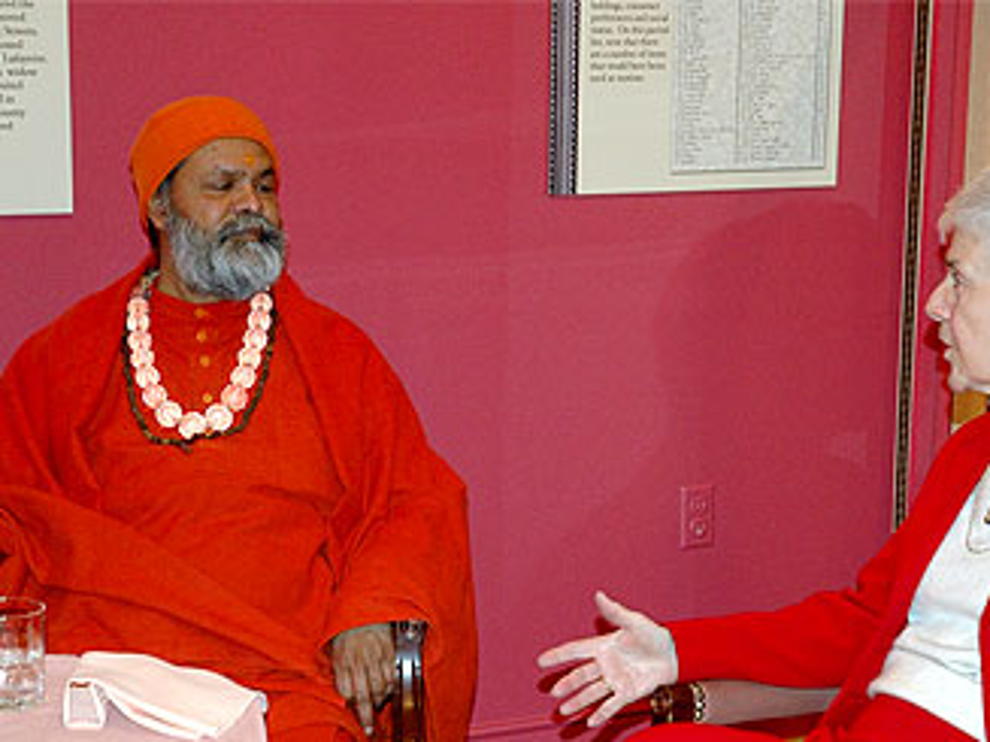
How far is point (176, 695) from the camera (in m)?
2.835
